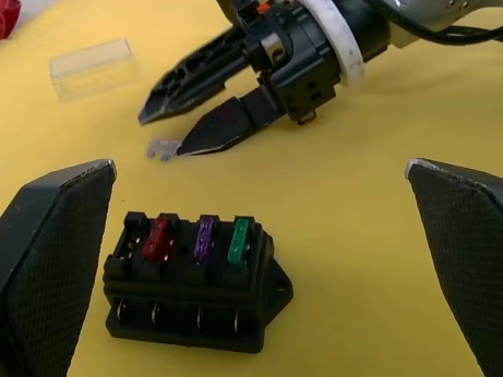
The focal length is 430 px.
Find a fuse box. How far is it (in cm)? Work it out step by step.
Position in the image: (195, 286)
Edges: (192, 345), (205, 215)
Span in the image = √((205 − 192)² + (345 − 215)²) = 131 px
Physical span ≈ 5.0 cm
Distance from the camera = focal length × physical span ÷ span in the image = 430 × 5.0 ÷ 131 = 16.4 cm
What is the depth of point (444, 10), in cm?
23.0
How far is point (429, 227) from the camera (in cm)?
9.3
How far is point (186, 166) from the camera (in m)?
0.254
